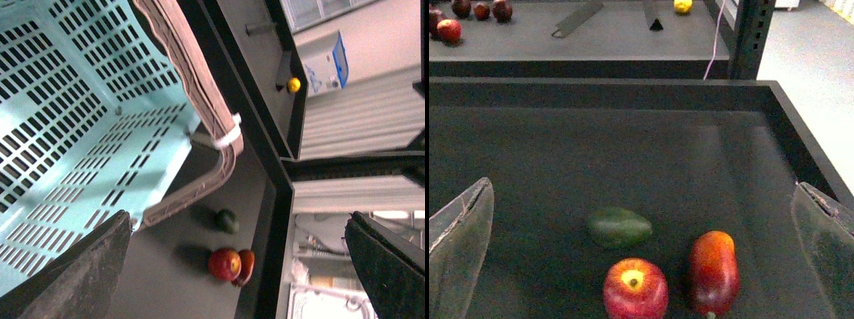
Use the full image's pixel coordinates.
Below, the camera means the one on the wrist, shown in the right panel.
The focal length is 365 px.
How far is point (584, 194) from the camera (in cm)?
63.9
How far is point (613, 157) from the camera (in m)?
0.723
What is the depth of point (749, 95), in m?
0.828
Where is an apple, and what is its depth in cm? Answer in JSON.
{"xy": [636, 293], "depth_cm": 42.5}
